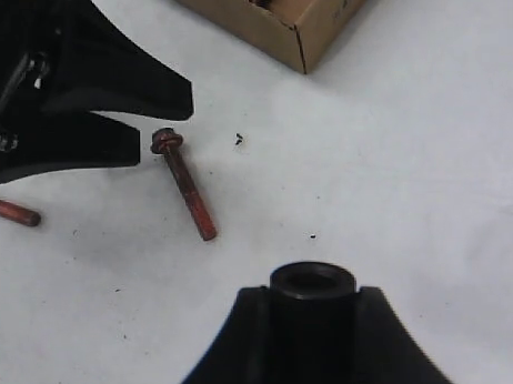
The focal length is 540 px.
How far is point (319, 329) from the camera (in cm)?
10.3
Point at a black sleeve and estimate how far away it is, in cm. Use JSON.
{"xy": [313, 354], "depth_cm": 10.5}
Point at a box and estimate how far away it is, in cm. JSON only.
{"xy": [331, 3], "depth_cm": 32.4}
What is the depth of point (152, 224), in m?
0.33
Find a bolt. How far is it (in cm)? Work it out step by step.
Position in the image: (184, 183)
Endpoints: (161, 128), (202, 239)
Size in pixels = sqrt((202 - 161)^2 + (239 - 128)^2) = 118 px
Physical size ≈ 7.3 cm
Distance from the camera = focal length * physical size / size in pixels = 540 * 7.3 / 118 = 33.4 cm
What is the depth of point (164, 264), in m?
0.33
